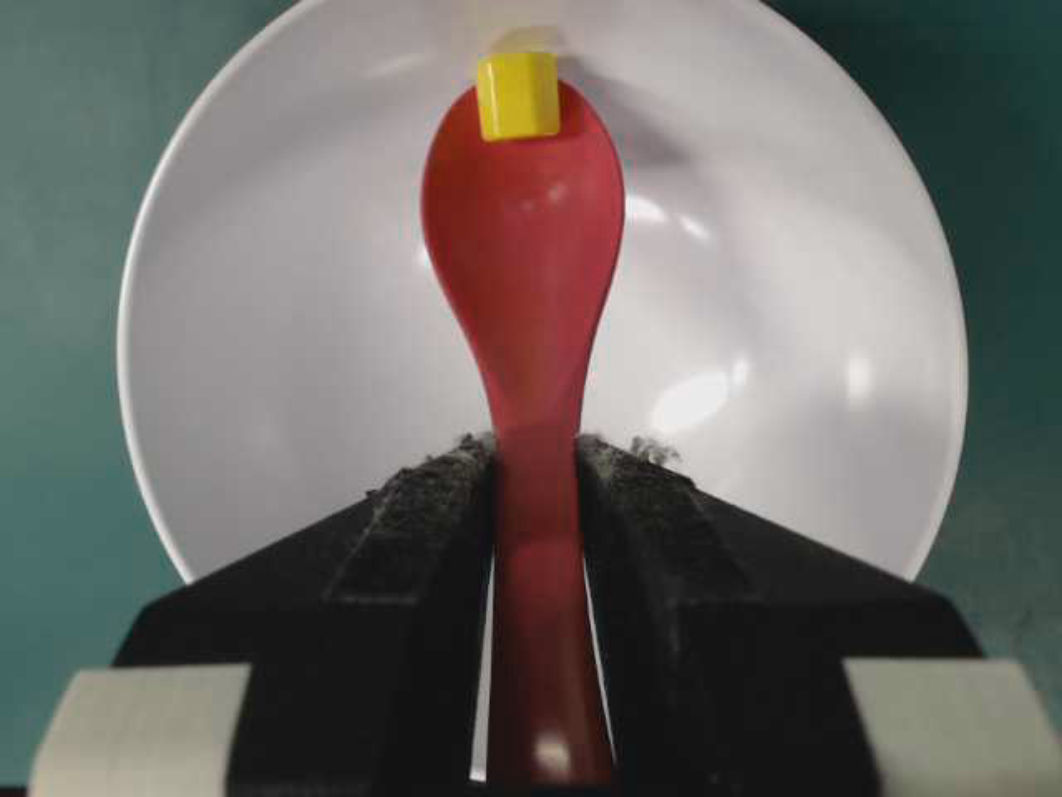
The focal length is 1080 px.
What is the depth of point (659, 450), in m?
0.232
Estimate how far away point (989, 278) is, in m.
0.225
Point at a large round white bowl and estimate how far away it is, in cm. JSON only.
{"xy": [784, 341], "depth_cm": 21.8}
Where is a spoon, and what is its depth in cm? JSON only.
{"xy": [521, 216], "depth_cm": 15.7}
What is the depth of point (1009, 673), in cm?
7.0
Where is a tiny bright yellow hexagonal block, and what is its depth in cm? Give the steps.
Location: (518, 95)
Endpoints: (514, 54), (521, 136)
Size in pixels = √((521 - 514)² + (136 - 54)²) = 82 px
Physical size ≈ 1.2 cm
Depth = focal length × physical size / size in pixels = 1080 × 1.2 / 82 = 15.8 cm
